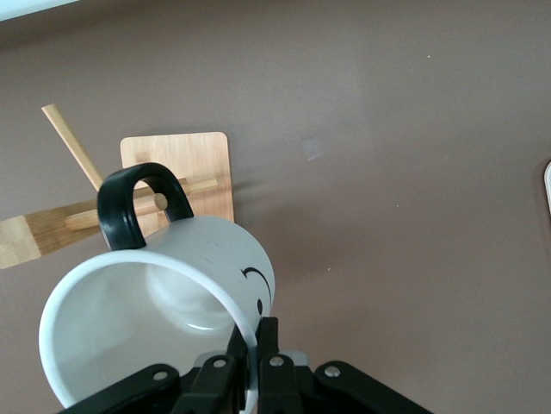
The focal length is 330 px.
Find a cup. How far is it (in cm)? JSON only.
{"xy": [164, 299], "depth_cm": 21.4}
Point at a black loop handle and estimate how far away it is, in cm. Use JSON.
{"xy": [119, 226], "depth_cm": 13.1}
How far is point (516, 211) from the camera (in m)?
0.522
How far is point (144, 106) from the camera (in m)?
0.496
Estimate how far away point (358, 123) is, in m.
0.502
